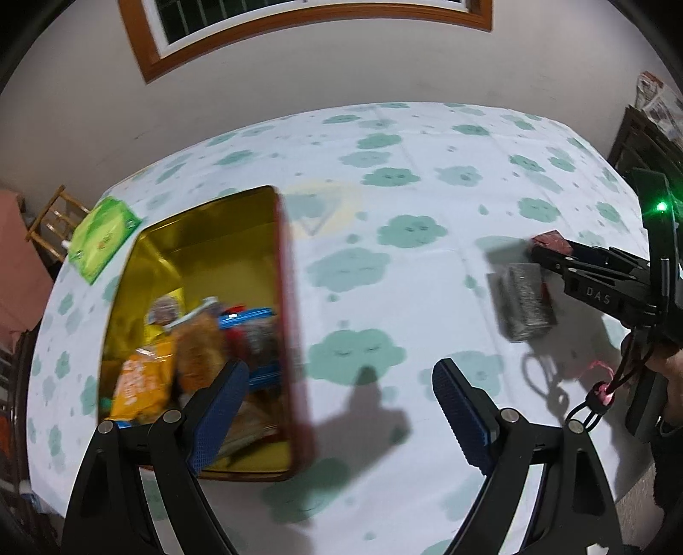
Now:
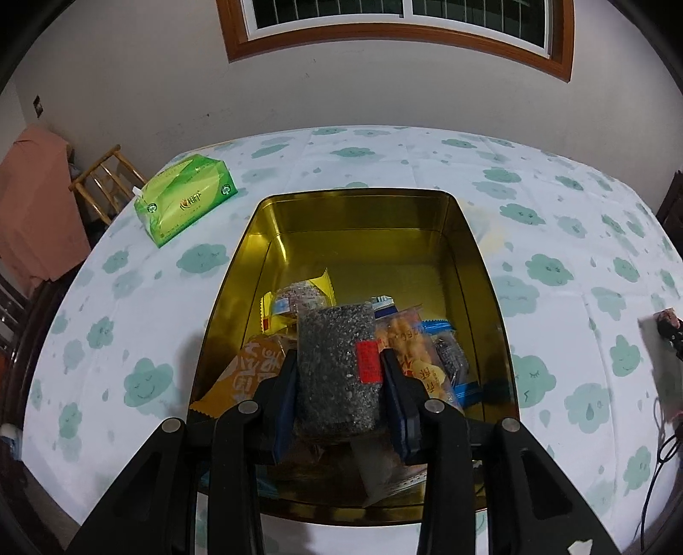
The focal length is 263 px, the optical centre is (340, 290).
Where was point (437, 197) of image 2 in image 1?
[264, 192]
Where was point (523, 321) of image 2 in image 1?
[363, 293]
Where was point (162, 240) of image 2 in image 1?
[91, 278]
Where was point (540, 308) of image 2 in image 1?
[390, 275]
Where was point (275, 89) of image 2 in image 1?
[192, 100]
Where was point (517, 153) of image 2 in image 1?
[409, 112]
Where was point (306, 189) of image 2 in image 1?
[188, 207]
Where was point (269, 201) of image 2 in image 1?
[143, 234]
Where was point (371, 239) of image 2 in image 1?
[225, 243]
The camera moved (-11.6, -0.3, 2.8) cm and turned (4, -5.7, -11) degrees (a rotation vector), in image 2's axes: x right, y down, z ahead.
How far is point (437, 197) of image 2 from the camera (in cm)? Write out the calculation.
Same point in image 1: (264, 192)
Lens distortion: too large to triangulate
Depth by eye ≈ 20.9 cm
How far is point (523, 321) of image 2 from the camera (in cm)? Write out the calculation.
Same point in image 1: (363, 293)
Lens distortion: too large to triangulate
Depth by eye ≈ 18.1 cm
